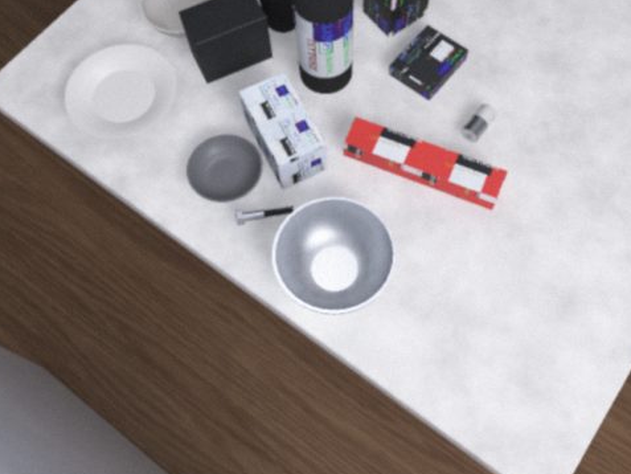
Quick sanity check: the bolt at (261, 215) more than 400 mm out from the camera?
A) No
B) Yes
B
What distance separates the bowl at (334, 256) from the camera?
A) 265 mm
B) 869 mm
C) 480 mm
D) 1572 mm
B
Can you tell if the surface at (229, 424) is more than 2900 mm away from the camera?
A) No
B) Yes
A
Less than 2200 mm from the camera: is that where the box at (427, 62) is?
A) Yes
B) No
A
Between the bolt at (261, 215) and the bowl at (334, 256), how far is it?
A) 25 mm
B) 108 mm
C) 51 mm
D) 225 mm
B
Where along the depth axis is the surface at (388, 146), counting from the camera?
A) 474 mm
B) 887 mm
B
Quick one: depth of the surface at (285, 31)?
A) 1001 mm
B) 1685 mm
A
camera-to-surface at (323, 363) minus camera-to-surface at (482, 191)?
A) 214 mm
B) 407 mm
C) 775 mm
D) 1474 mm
C
